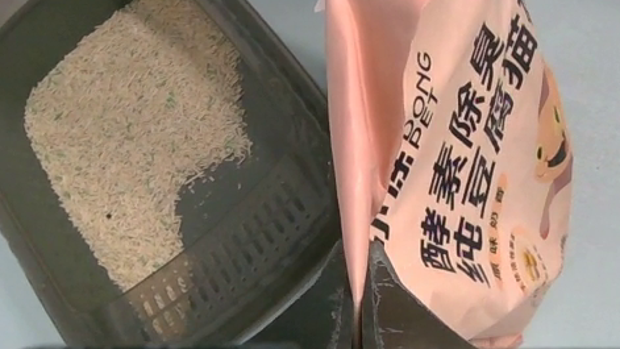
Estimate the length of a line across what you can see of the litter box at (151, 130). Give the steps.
True size: about 25.3 cm
Opposite edges: (9, 241), (275, 36)
Size in the image = sqrt((275 - 9)^2 + (241 - 36)^2) = 336 px
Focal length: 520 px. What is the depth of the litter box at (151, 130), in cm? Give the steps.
Depth = focal length * true size / size in the image = 520 * 25.3 / 336 = 39.2 cm
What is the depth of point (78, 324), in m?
0.358
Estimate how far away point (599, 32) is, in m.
0.414
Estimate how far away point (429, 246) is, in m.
0.183
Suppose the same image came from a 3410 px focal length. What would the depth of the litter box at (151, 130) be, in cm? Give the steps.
Depth = focal length * true size / size in the image = 3410 * 25.3 / 336 = 256.8 cm
